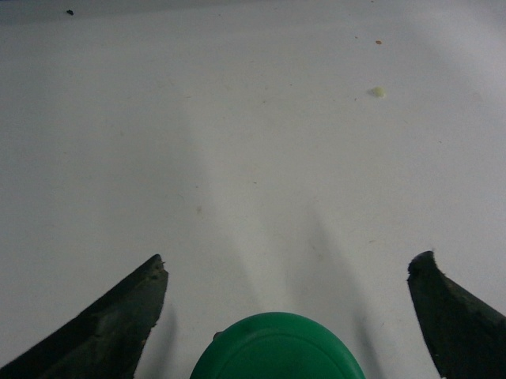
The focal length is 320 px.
left/right distance from the fingertips to the green button at (277, 347)
Use cm. 0.4 cm left
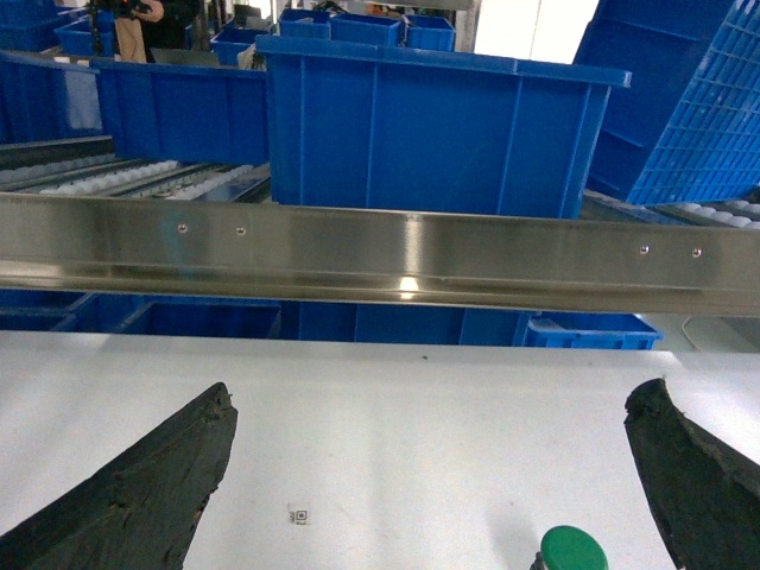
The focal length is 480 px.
left/right distance from the fingertips to the green button at (572, 550)
Use cm. 9.9 cm right
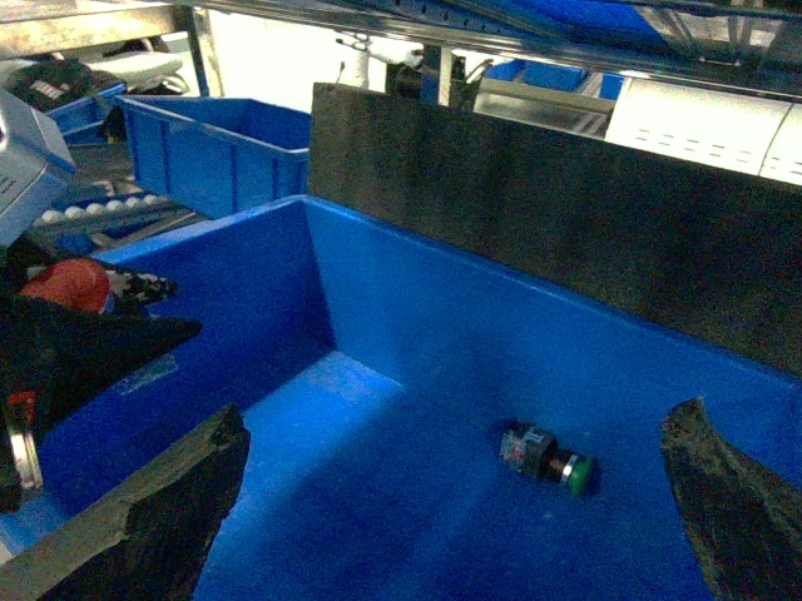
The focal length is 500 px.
left/right distance from the fingertips to the red button at (75, 286)
Use cm. 16.6 cm left
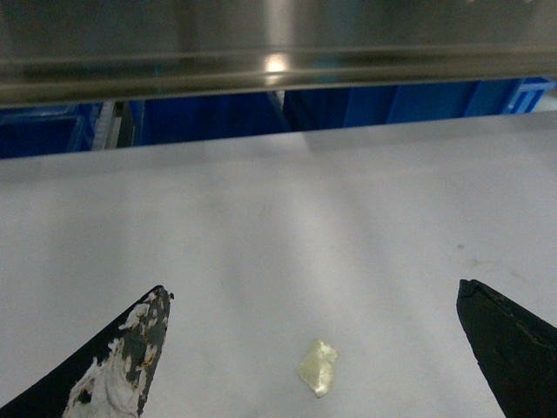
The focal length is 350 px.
left/right distance from the fingertips to the yellowish tape scrap at (318, 367)
Use cm. 1.4 cm right
